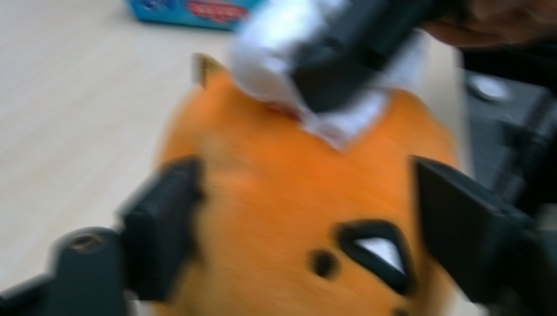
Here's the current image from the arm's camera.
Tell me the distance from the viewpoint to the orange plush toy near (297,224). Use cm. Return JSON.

{"result_cm": 7}

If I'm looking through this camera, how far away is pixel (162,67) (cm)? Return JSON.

{"result_cm": 26}

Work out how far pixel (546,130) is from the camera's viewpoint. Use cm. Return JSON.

{"result_cm": 127}

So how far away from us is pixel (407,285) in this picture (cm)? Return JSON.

{"result_cm": 7}

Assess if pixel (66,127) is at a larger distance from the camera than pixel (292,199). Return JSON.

{"result": true}

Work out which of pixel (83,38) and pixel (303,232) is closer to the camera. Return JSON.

{"result": "pixel (303,232)"}

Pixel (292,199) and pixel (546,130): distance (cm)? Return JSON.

{"result_cm": 168}

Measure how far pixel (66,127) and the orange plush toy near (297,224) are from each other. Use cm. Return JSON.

{"result_cm": 21}

